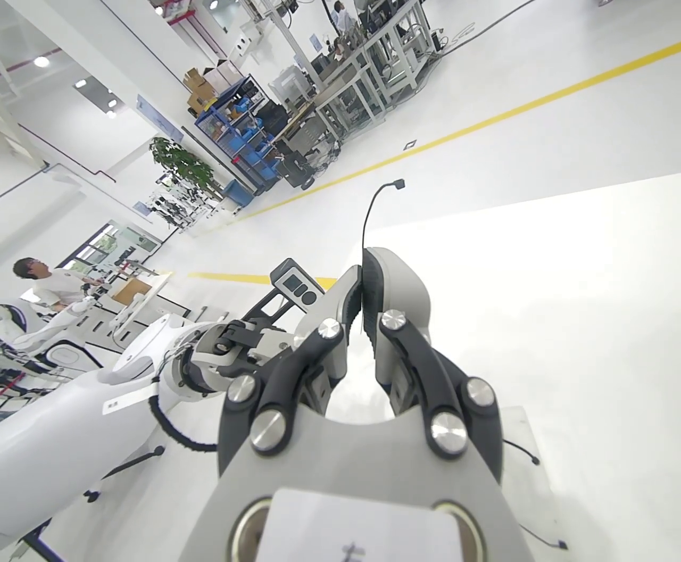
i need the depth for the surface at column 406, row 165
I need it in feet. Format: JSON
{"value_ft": 7.3}
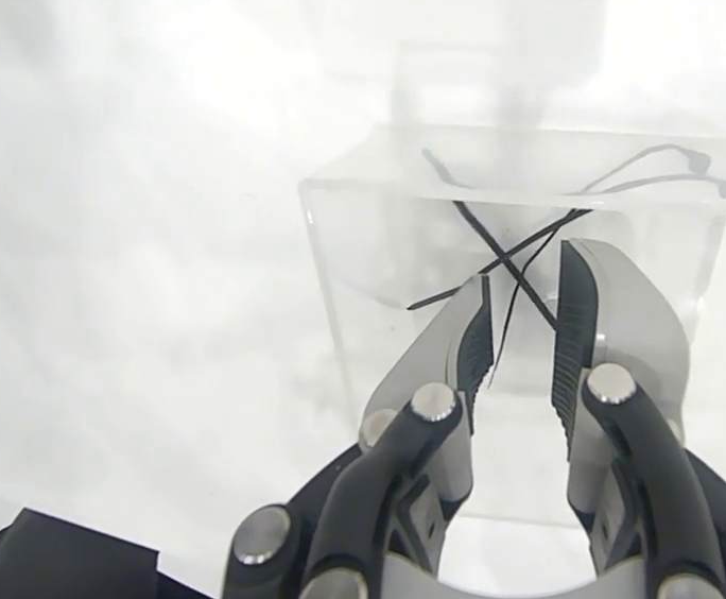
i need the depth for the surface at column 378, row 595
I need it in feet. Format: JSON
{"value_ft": 0.2}
